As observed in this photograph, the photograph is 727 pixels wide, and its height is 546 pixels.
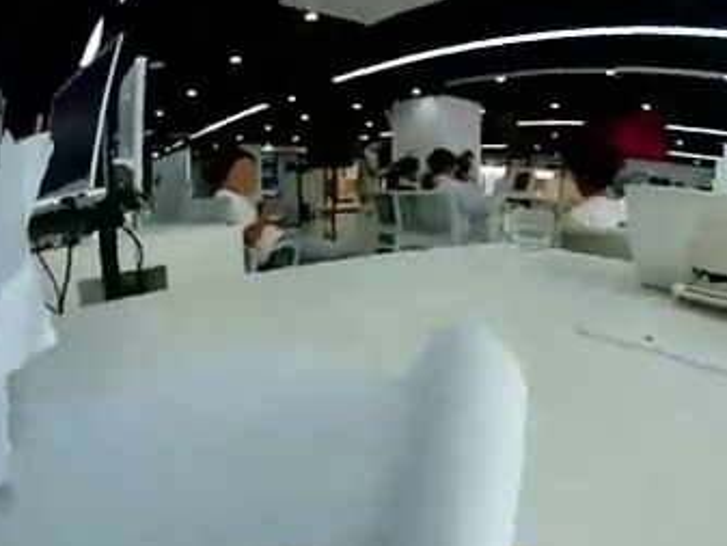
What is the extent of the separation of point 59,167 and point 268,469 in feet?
2.407

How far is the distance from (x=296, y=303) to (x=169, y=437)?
0.269m

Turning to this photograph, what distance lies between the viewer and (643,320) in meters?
0.378

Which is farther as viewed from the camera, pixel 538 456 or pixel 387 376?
pixel 387 376

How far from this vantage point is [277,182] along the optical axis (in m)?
5.119

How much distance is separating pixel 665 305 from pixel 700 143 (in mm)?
5945

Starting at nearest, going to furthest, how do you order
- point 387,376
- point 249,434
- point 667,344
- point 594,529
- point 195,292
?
point 594,529
point 249,434
point 387,376
point 667,344
point 195,292

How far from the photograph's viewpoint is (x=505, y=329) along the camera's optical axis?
0.350 meters

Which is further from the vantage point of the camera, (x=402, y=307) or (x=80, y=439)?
(x=402, y=307)

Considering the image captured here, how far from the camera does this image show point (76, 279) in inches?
62.37

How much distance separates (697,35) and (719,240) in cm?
378.3

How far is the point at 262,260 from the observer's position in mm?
2698

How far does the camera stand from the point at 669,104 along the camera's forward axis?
4484mm

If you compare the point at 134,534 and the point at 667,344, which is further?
the point at 667,344

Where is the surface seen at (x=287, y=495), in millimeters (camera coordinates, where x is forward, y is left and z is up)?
(147, 28, -78)

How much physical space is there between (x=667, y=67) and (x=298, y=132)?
432.7cm

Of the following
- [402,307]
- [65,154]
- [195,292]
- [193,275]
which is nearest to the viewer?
[402,307]

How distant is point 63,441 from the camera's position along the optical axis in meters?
0.179

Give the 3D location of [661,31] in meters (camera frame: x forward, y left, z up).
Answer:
(2.854, -2.384, 2.206)

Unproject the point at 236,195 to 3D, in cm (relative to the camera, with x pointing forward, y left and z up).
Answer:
(274.5, 78.8, 50.1)

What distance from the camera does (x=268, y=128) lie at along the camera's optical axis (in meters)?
5.466

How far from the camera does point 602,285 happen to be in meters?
0.552

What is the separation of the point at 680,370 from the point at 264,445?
0.272 m
